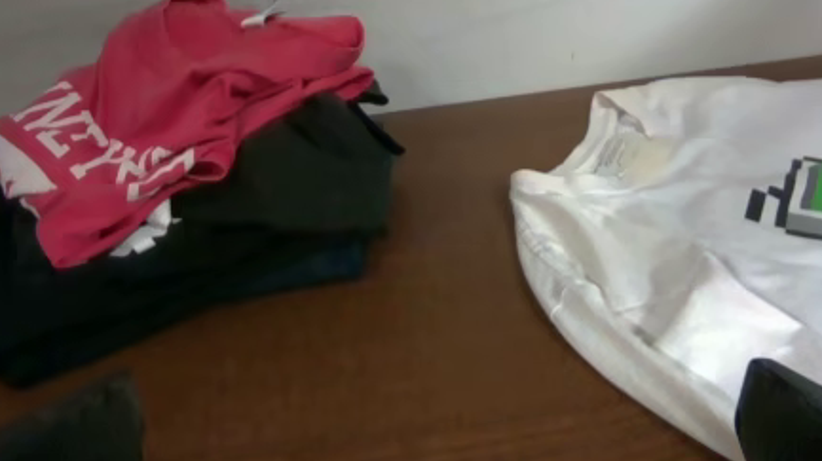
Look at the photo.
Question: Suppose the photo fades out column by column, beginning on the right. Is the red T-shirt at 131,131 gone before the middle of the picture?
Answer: no

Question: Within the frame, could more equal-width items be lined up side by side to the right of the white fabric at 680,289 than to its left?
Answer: no

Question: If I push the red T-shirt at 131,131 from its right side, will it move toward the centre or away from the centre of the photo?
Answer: away from the centre

